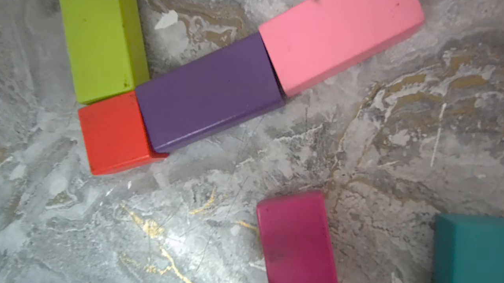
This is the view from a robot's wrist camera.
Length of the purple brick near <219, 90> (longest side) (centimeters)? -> 6.0 centimeters.
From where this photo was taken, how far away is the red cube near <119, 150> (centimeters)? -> 11.8 centimeters.
